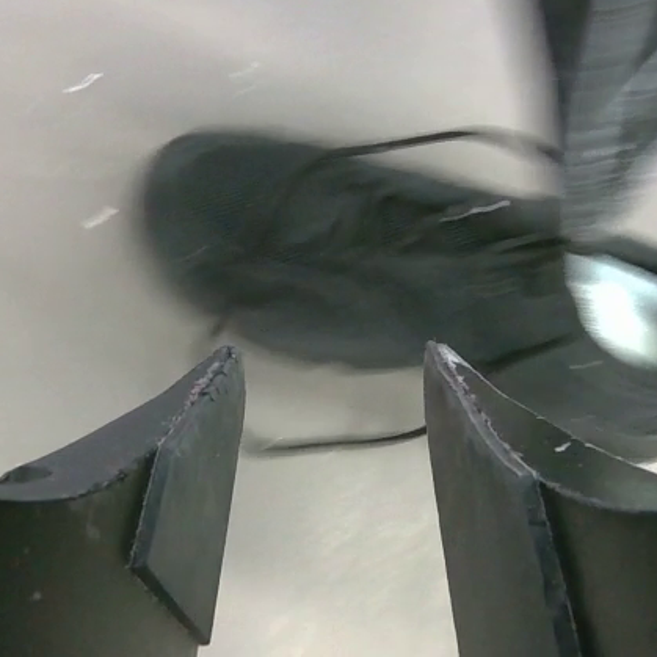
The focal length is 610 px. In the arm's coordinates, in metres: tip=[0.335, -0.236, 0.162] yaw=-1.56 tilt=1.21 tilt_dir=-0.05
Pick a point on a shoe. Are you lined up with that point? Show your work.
Shoe: pixel (336, 257)
Going straight down, the gripper lands at: (287, 425)
Error right in the image: about 0.011 m
Error up in the image: about 0.053 m
Image right, in the arm's axes = (cos(yaw), sin(yaw)) = (cos(-1.56), sin(-1.56)) = (0.011, -1.000)
Image up, in the arm's axes = (-sin(yaw), cos(yaw)) = (1.000, 0.011)
Move = error right * image right + error up * image up = 0.011 * (0.011, -1.000) + 0.053 * (1.000, 0.011) = (0.053, -0.010) m
Target = tip + move = (0.335, -0.236) + (0.053, -0.010) = (0.388, -0.246) m
Length of the move = sqrt(0.053^2 + (-0.010)^2) = 0.054 m
Lined up (within 0.02 m)? 0.054 >= 0.02, so no
